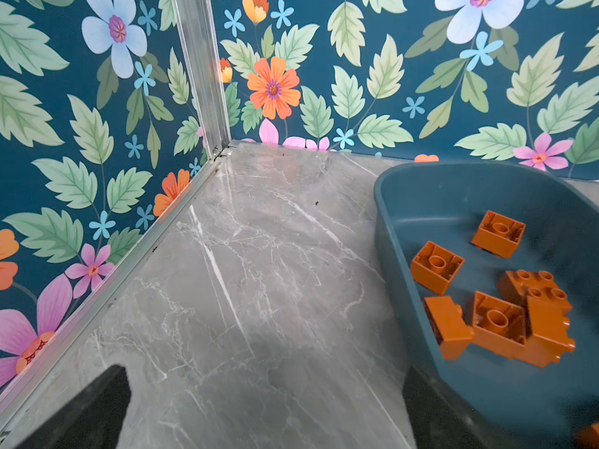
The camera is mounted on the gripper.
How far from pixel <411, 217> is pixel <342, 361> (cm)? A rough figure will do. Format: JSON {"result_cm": 17}
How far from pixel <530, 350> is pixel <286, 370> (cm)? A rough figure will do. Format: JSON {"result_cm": 17}
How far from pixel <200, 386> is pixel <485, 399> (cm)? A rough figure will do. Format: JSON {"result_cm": 20}
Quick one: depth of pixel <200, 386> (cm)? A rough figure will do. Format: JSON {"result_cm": 21}
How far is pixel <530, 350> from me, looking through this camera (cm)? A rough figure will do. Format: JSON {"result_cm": 21}
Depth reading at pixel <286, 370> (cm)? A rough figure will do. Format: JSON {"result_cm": 22}
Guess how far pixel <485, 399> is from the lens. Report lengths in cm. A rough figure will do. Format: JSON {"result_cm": 20}
